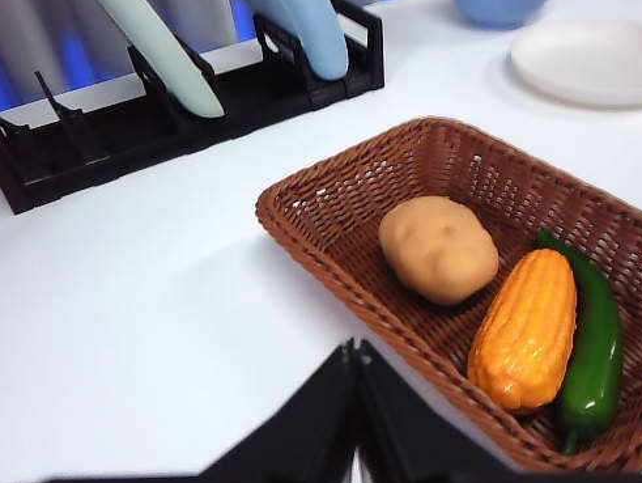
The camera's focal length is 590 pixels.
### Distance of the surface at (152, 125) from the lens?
619 mm.

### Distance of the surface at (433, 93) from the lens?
669 mm.

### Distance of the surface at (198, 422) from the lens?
372 mm.

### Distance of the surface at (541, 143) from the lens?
574 mm.

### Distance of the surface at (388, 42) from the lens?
779 mm.

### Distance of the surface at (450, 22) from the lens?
816 mm.

